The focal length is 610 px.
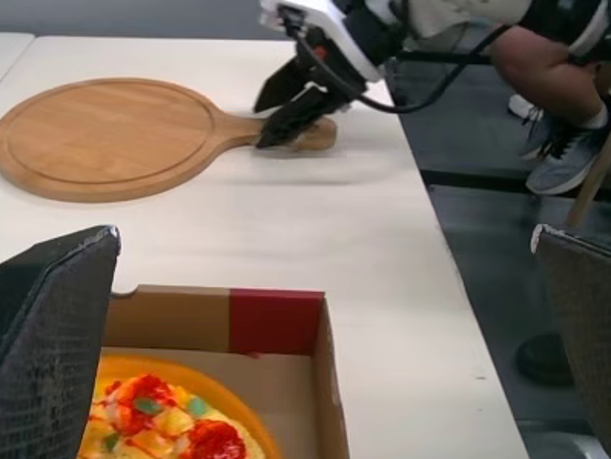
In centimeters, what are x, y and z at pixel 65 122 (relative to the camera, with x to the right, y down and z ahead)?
(-20.8, -9.3, 51.7)

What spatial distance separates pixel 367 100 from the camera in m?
0.493

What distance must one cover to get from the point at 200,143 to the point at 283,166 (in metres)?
0.072

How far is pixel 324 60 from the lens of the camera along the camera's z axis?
1.494ft

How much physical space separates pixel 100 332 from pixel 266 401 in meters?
0.245

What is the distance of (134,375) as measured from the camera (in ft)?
1.015

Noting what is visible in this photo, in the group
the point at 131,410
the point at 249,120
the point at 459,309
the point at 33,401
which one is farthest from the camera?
the point at 249,120

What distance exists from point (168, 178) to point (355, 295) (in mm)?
172

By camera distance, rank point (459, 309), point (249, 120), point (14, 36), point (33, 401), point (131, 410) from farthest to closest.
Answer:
point (14, 36) → point (249, 120) → point (459, 309) → point (131, 410) → point (33, 401)

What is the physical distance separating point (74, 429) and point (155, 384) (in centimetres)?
23.0

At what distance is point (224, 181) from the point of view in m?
0.481

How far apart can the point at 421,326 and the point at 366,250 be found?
72mm

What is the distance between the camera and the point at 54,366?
0.243 ft

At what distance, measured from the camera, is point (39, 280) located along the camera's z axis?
0.073m

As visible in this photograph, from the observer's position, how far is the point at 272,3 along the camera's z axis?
43.0 cm

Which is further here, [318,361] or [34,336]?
[318,361]

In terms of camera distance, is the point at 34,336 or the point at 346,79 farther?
the point at 346,79

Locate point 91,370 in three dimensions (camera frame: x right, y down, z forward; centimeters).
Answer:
(-3.1, 2.0, 8.9)

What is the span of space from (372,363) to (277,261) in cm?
9.9

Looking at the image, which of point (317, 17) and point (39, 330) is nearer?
point (39, 330)

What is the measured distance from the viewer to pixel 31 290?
0.071m

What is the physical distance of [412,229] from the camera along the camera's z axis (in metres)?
0.453

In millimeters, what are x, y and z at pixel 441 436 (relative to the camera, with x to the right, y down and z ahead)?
(69, 104, 320)
